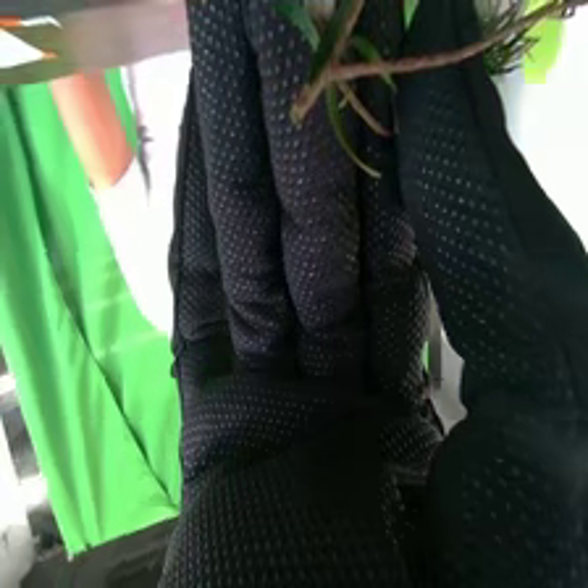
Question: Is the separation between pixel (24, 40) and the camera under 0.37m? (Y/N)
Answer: Y.

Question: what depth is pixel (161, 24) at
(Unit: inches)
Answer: 8.5

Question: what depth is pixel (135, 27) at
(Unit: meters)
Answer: 0.212

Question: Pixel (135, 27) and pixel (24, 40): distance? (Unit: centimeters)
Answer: 7.0

